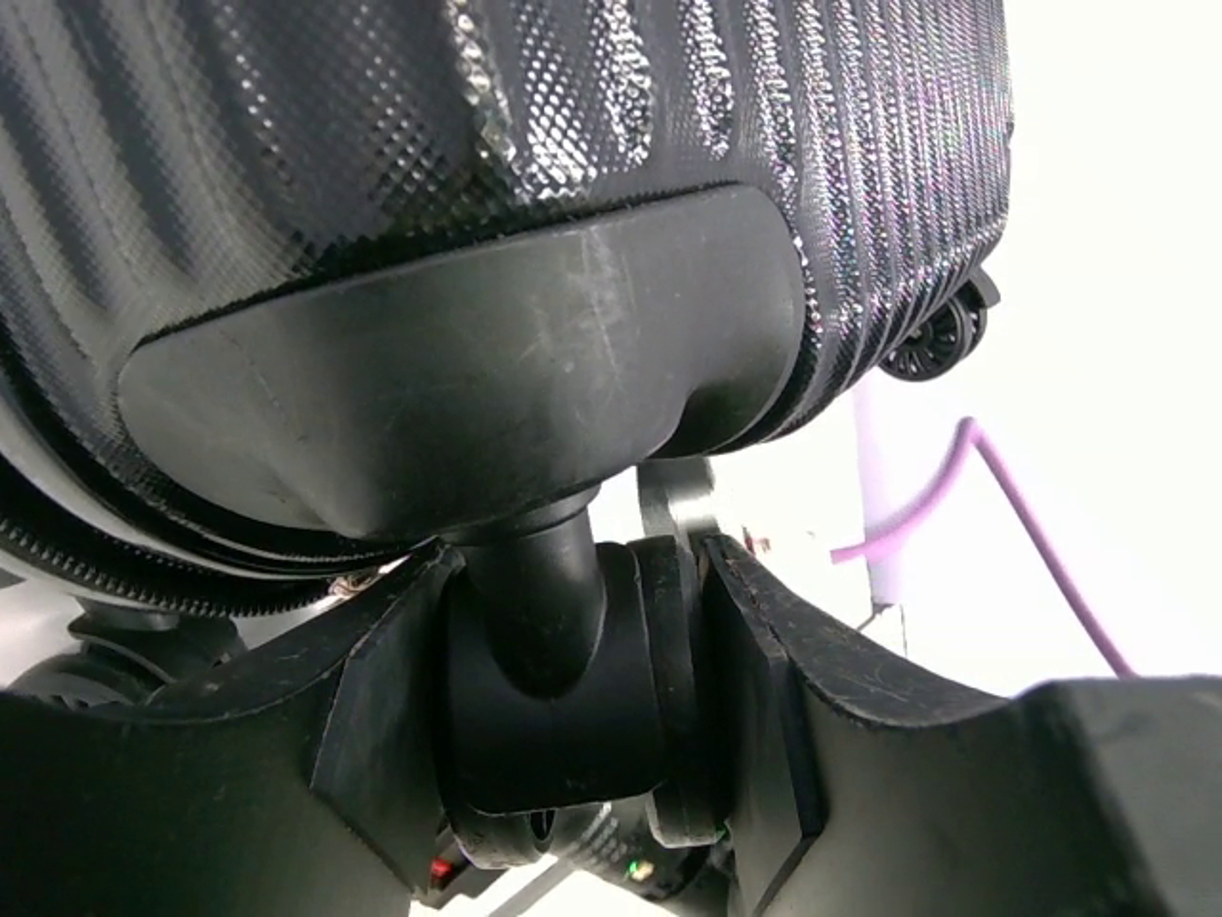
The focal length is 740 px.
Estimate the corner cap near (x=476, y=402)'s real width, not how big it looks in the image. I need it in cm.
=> It measures about 2.5 cm.
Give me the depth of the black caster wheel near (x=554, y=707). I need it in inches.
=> Looks like 4.1 in.
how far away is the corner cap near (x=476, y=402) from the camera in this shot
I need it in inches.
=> 2.6 in or so.
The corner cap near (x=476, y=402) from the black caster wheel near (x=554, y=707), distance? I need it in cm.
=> I'd say 5.5 cm.
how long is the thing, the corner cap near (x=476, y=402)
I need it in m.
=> Approximately 0.082 m.
